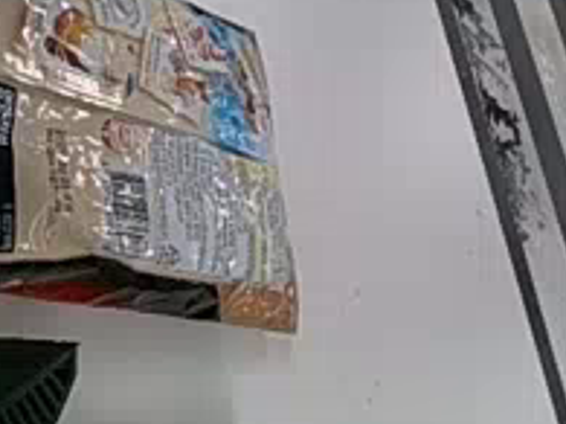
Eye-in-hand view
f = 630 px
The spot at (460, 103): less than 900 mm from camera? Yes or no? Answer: yes
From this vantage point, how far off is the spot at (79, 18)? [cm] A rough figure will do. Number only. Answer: 24
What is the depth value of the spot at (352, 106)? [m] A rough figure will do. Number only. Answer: 0.44
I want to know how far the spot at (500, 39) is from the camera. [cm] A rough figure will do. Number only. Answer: 276
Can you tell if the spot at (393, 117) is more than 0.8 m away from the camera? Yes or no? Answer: no
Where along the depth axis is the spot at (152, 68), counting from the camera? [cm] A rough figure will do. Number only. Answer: 26
